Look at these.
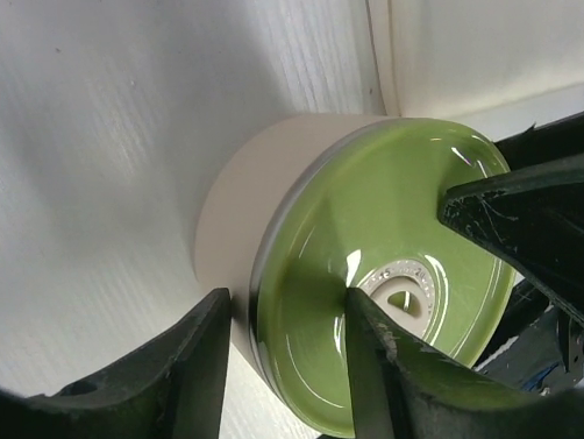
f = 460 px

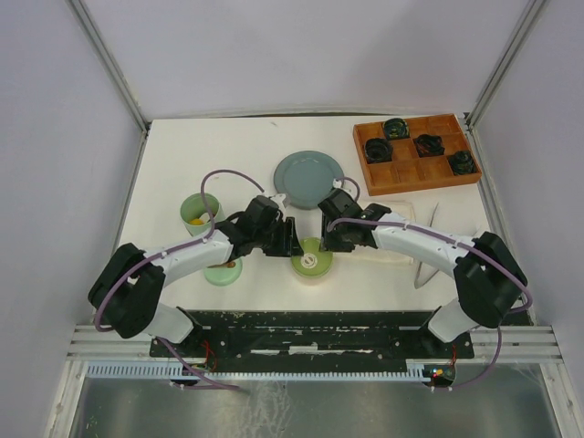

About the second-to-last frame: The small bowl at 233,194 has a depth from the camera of 162 mm.
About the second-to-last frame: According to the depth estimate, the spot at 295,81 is 193 mm from the camera.
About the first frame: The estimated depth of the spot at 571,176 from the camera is 116 mm.
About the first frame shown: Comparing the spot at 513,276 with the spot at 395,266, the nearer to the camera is the spot at 395,266.
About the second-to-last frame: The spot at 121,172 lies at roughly 166 mm from the camera.
